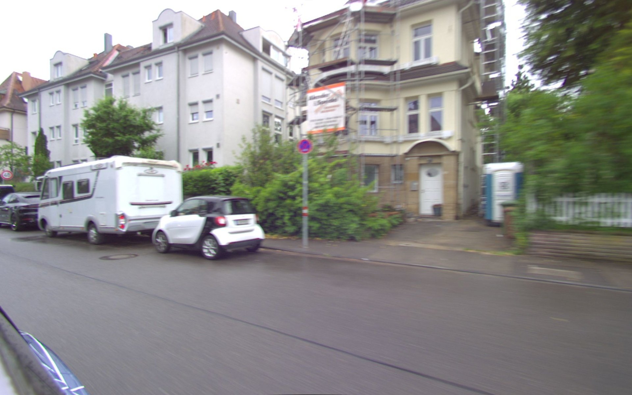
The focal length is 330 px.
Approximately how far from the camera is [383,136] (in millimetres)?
15435

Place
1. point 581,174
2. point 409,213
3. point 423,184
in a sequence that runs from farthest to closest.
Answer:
point 423,184 > point 409,213 > point 581,174

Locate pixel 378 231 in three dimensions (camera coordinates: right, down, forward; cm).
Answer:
(216, 111, 1059)

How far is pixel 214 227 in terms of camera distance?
7614 millimetres

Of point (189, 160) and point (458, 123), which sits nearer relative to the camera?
point (458, 123)

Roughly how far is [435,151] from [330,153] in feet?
16.5

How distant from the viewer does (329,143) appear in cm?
1381

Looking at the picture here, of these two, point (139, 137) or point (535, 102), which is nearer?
point (535, 102)

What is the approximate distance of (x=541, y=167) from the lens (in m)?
7.57

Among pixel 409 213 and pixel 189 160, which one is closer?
pixel 409 213

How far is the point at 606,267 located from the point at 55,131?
34.7 m

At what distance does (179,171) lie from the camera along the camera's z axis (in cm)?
1140

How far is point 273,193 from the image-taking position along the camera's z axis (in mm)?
10898

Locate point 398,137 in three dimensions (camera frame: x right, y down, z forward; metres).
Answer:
(4.06, -2.68, 15.28)

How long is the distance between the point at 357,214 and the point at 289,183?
2398 millimetres

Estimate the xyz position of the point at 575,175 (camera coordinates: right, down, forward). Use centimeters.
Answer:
(562, -42, 697)

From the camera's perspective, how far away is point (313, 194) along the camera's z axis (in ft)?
34.6

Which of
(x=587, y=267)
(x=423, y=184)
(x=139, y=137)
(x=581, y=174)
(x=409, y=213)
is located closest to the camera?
(x=587, y=267)

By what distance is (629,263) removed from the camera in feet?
21.8

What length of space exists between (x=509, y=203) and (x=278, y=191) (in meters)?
7.32

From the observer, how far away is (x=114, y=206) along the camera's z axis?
9.58 metres

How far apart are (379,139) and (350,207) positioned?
247 inches

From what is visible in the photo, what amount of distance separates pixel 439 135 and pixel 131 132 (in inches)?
620
